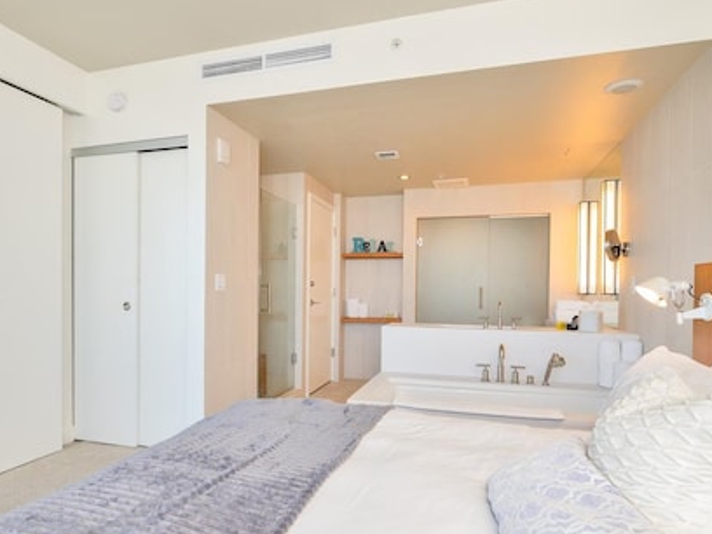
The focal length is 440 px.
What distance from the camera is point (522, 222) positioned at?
4.97 meters

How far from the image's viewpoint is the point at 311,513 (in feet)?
3.22

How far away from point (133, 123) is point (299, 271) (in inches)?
81.0

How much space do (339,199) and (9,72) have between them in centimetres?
343

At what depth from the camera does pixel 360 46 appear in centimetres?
255

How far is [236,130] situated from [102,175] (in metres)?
0.99

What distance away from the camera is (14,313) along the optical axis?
8.23ft

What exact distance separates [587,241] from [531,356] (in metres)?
1.58

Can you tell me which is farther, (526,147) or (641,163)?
(526,147)

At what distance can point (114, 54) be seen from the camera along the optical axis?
280 centimetres

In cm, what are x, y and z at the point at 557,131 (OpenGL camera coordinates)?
(144, 96, -336)

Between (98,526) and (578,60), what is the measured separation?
2670 millimetres

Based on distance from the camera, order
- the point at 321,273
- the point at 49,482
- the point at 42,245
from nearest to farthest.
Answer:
the point at 49,482, the point at 42,245, the point at 321,273

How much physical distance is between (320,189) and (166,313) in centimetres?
250

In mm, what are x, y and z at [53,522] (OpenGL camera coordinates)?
(-637, -537, -853)

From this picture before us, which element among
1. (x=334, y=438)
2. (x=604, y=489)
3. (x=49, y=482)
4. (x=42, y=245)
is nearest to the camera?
(x=604, y=489)

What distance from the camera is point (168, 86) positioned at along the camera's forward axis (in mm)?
2878

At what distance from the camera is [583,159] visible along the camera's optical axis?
4113 millimetres

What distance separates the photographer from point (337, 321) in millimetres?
5340

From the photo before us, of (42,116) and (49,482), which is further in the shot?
(42,116)

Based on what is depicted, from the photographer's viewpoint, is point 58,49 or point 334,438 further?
point 58,49

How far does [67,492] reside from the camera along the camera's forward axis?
39.2 inches

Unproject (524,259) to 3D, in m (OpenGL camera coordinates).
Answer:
(1.81, 0.07, -4.94)
